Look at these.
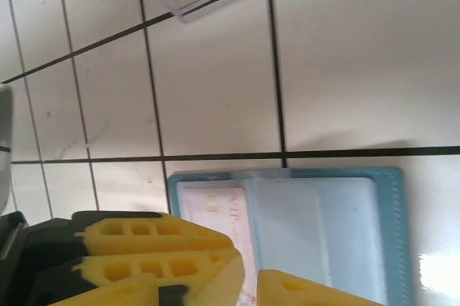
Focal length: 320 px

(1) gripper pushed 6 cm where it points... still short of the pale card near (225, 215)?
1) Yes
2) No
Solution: 1
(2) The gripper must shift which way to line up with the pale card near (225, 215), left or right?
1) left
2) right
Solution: 2
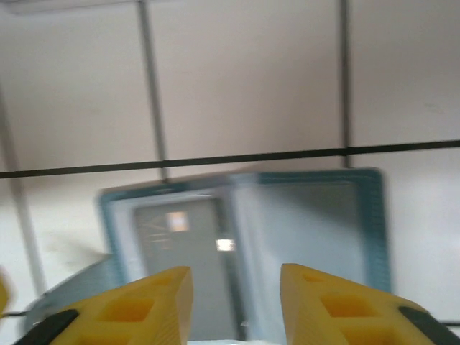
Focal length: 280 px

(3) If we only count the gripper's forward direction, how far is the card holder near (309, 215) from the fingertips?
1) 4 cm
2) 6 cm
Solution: 2
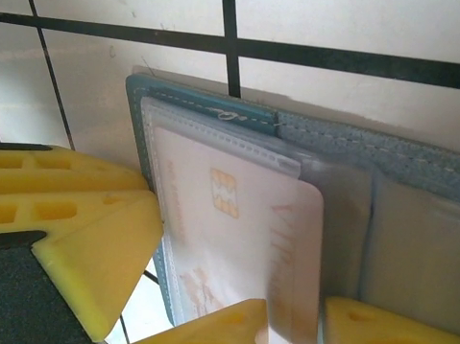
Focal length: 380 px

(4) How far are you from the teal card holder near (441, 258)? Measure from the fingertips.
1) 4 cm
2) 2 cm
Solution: 1
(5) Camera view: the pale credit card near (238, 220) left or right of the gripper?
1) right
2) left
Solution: 2
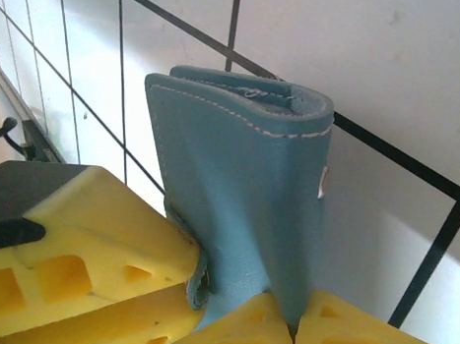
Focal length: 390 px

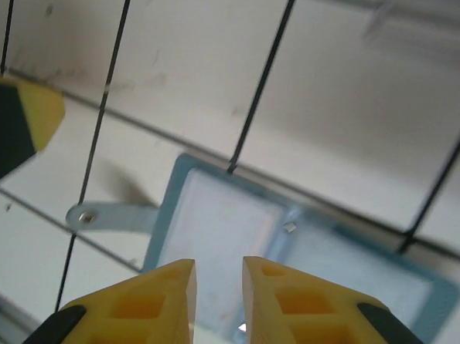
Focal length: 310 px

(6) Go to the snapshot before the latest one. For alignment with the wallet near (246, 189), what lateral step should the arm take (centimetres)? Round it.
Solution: Left: 1 cm.
